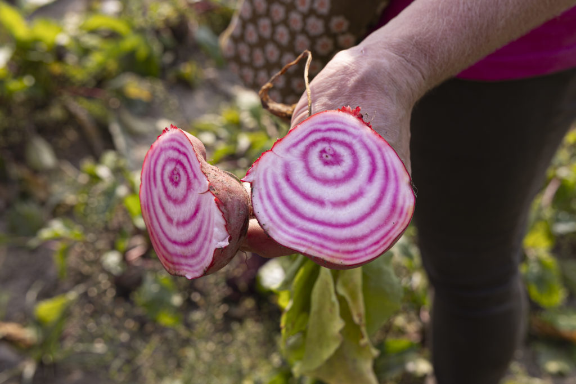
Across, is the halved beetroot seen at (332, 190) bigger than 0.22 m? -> no
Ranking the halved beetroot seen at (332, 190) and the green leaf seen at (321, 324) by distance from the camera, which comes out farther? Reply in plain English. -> That would be the green leaf.
